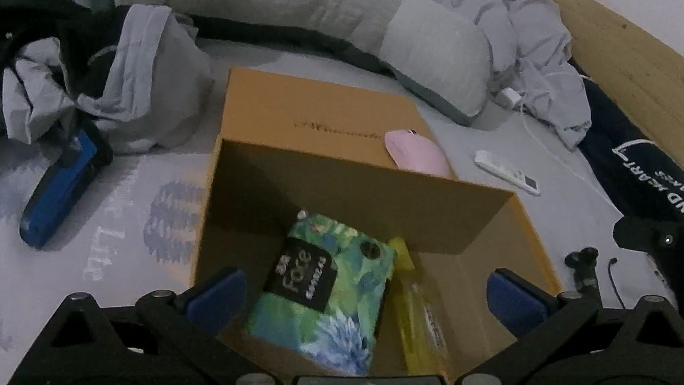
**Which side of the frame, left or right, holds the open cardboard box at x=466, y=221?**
right

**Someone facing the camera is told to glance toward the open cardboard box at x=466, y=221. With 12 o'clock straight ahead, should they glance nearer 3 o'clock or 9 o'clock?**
9 o'clock

